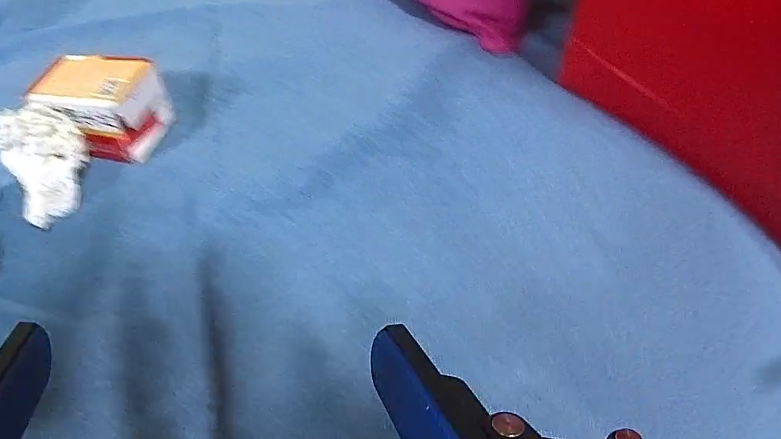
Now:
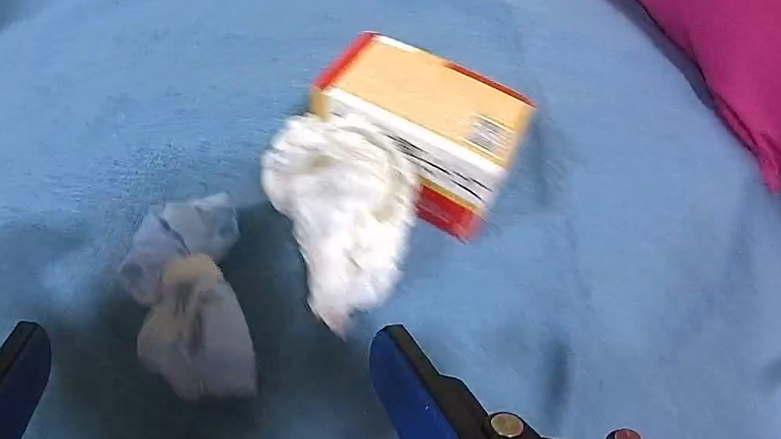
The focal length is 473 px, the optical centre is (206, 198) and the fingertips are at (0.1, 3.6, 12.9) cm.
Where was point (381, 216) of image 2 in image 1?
[57, 156]
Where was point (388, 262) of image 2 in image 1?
[68, 182]
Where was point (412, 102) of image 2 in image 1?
[70, 85]
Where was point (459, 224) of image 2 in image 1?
[120, 151]
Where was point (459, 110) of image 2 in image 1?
[96, 79]
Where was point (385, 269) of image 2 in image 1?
[67, 187]
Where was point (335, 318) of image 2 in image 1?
[43, 223]
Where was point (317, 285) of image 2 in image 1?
[27, 207]
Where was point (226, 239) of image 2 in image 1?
out of view
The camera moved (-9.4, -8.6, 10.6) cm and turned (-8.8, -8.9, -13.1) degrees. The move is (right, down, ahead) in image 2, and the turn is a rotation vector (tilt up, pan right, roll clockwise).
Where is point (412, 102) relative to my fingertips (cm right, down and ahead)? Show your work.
Same point in image 1: (70, 85)
Lens distortion: too large to triangulate
Depth by eye: about 16.0 cm
Right of the camera: about 7.6 cm
Down from the camera: about -3.5 cm
Offset = (right, down, depth) - fingertips = (7.6, -3.5, 16.0) - (0.1, 3.6, 12.9) = (7.5, -7.1, 3.1) cm
Is that point where the fingertips would close? no
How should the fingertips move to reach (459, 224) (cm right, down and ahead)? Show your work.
Same point in image 1: (120, 151)
Lens distortion: too large to triangulate
Depth by eye: about 16.5 cm
Right of the camera: about 9.8 cm
Down from the camera: about 1.0 cm
Offset = (right, down, depth) - fingertips = (9.8, 1.0, 16.5) - (0.1, 3.6, 12.9) = (9.7, -2.6, 3.6) cm
Is that point where the fingertips would close? no
